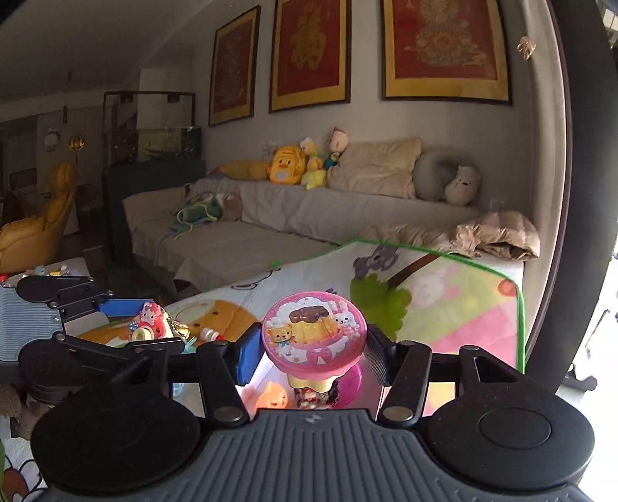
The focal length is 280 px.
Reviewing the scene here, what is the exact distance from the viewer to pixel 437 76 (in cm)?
109.1

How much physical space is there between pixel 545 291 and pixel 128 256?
8.488 ft

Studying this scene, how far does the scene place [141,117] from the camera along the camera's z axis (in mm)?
2182

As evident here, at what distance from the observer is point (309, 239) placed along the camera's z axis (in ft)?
4.886

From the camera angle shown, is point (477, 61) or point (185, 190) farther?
point (185, 190)

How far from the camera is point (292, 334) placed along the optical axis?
0.121 meters

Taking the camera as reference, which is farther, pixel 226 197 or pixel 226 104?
pixel 226 104

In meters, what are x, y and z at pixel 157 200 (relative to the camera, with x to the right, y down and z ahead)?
(-1.277, -0.482, 2.065)

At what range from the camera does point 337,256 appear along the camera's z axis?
90.9 cm

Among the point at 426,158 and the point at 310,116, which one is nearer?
the point at 426,158

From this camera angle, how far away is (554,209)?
557mm

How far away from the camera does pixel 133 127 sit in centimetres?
218.1

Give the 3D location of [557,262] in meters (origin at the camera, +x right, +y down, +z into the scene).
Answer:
(0.686, 0.005, 0.598)

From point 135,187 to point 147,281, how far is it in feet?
3.334

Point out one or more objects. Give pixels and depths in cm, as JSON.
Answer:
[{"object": "cartoon play mat", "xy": [444, 309], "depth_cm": 47.6}]

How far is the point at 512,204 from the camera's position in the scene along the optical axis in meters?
1.028

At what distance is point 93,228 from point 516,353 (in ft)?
13.419

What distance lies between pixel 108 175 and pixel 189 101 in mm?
1158
